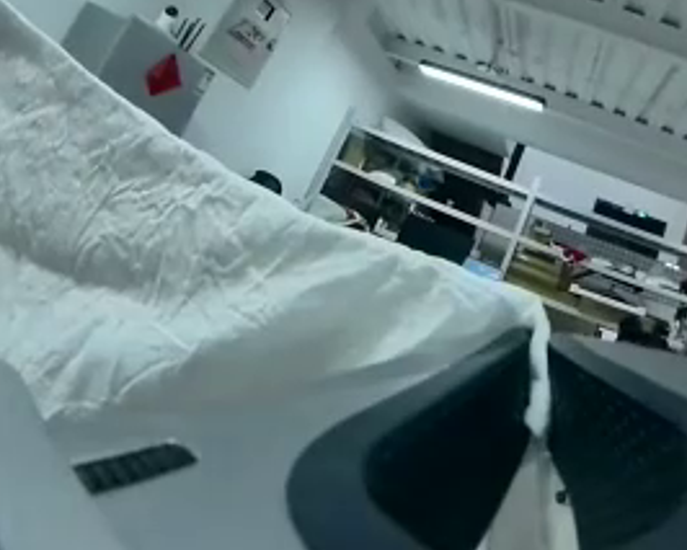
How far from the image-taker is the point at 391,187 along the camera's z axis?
11.880 feet

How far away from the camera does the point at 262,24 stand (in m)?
2.22

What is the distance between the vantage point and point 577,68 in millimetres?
2325

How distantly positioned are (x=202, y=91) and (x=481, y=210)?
3.34 metres

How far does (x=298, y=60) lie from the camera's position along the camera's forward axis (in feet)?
8.59

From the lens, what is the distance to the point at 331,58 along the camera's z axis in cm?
312.1

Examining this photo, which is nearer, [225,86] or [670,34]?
[670,34]

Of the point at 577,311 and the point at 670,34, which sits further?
the point at 577,311

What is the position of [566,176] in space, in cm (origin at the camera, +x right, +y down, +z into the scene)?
(236.4, -98.7, 367.0)

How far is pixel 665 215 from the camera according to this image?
125.85 inches

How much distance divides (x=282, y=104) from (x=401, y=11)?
4.666ft

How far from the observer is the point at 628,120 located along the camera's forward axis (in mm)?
2587

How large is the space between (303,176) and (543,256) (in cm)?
228.9

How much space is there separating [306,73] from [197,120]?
0.92m

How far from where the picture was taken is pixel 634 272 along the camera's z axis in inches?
107.95

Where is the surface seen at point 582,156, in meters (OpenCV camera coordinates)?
(2.195, -1.051, 3.079)
